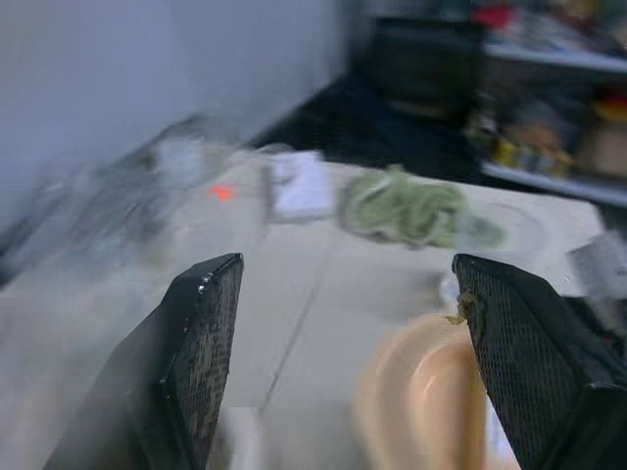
**Question:** The surface at (103,242) is it farther from camera than the surface at (482,211)?
**Answer:** no

**Question:** Of the surface at (238,274) and the surface at (378,367), which one is farther from the camera?
**Answer:** surface at (378,367)

**Question:** Which is further into the scene, the surface at (436,372) or the surface at (494,235)?
**Answer:** surface at (494,235)

